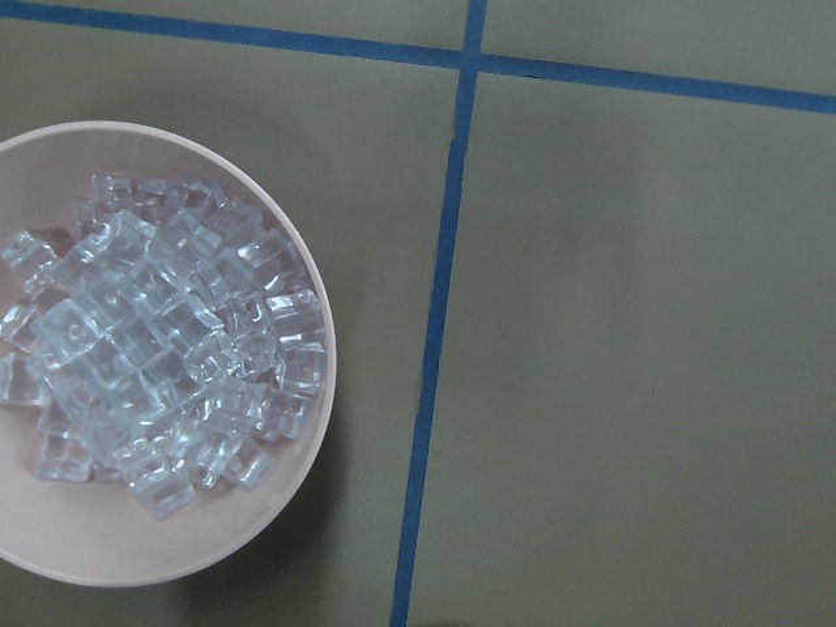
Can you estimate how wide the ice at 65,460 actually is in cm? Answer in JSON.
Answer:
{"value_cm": 2.5}
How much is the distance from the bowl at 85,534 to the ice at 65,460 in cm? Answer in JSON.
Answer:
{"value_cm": 4.3}
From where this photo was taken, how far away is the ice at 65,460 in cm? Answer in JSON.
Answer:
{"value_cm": 31.6}
